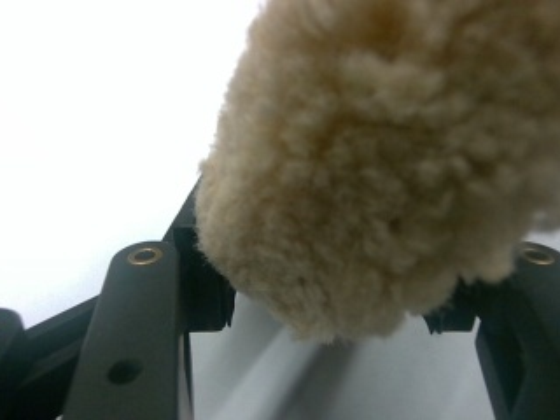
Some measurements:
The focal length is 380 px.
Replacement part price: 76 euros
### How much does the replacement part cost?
The replacement part costs 76 euros.

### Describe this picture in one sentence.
A fluffy tan object, possibly a soft toy, is held between the dark jaws of a gripper against a plain pale background.

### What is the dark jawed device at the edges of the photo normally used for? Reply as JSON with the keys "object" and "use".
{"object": "gripper", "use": "grasping and holding things"}

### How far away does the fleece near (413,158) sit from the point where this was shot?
6.0 cm

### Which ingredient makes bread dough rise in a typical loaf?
Yeast

